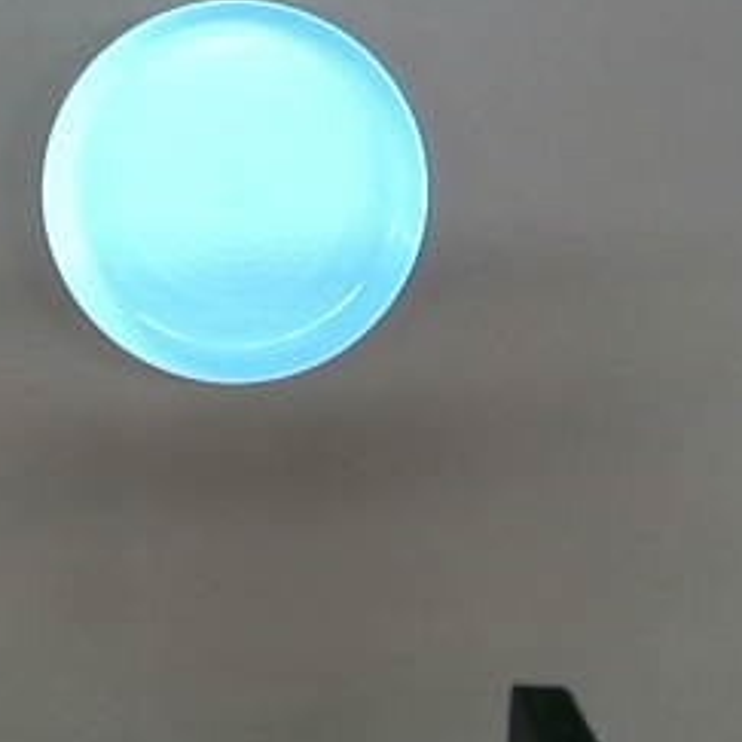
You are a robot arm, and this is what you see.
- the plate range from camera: 58.2cm.
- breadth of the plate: 18.4cm.
